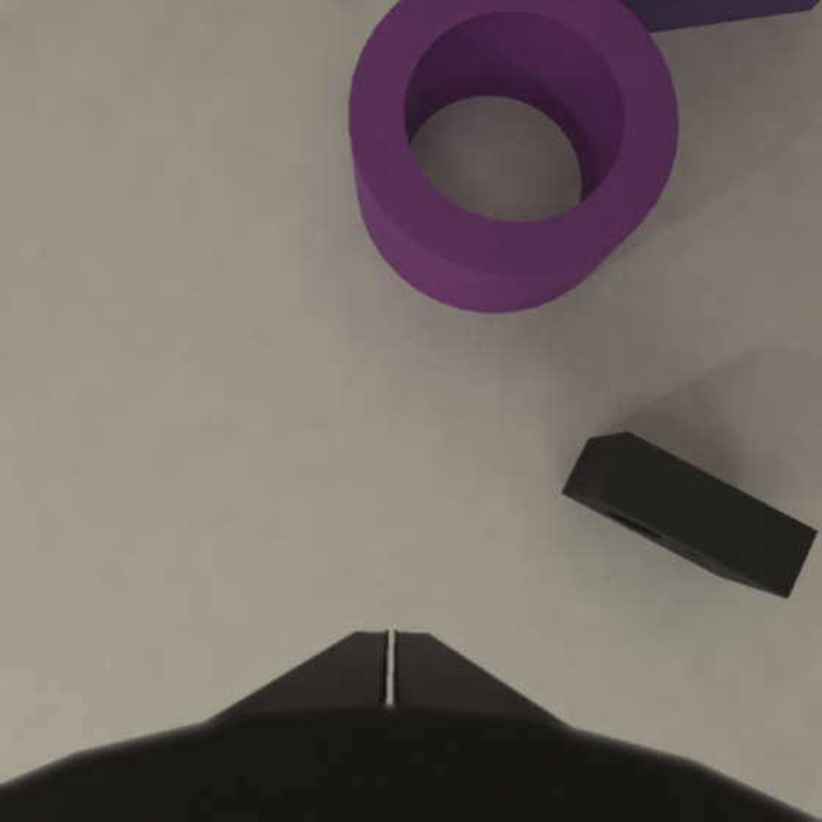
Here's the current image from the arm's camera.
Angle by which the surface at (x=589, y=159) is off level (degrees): 90
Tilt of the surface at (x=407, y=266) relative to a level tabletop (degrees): 90
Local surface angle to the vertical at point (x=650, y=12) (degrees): 0
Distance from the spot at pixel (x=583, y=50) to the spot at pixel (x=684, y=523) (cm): 17
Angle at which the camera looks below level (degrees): 84
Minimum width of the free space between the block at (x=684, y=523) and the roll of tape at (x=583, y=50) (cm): 6
